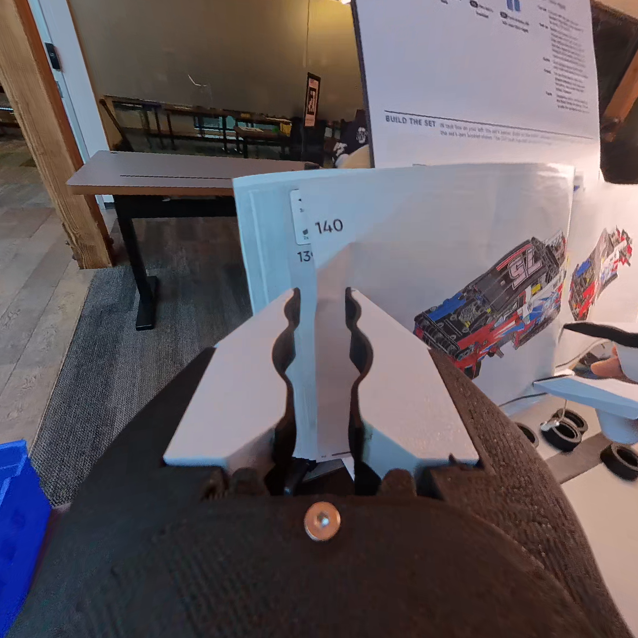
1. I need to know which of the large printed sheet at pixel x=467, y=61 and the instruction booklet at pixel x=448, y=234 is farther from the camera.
the large printed sheet
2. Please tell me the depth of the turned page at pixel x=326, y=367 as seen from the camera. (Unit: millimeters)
185 mm
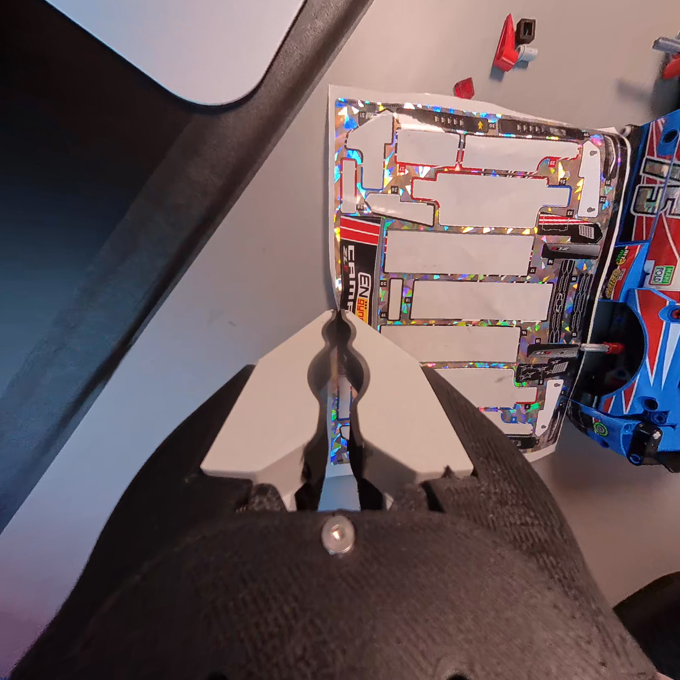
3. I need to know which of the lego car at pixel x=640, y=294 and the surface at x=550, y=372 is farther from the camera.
the surface at x=550, y=372
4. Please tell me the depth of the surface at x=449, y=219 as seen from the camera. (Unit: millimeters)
152 mm
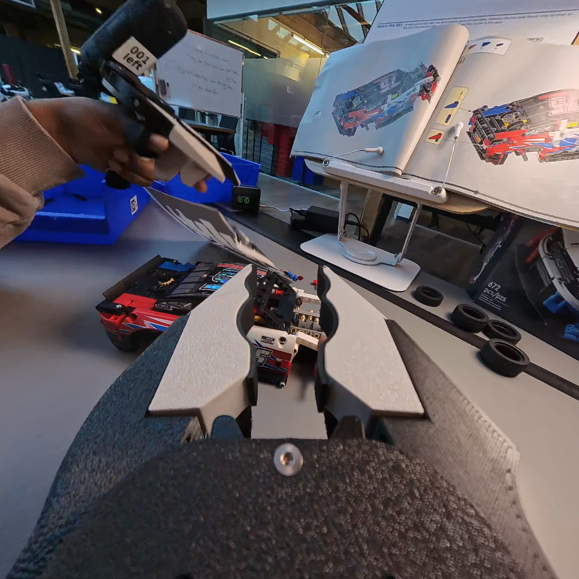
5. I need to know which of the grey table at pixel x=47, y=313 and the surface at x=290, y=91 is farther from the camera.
the surface at x=290, y=91
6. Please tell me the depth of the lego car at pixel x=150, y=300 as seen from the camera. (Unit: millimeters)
234 mm
